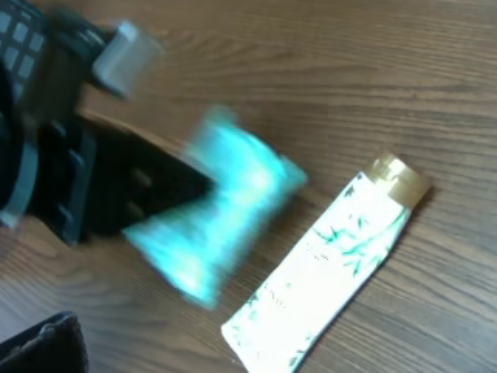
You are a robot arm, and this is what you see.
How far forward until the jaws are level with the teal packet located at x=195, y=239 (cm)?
That'd be 24.6 centimetres.
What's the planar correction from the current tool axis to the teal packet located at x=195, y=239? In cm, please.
You'd move 9.8 centimetres left and 14.2 centimetres down.
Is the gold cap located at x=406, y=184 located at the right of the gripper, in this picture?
yes
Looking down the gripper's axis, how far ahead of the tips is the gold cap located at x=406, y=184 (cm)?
25.6 centimetres ahead.
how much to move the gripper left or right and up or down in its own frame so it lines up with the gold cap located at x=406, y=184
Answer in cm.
It's 5.9 centimetres right and 10.0 centimetres down.
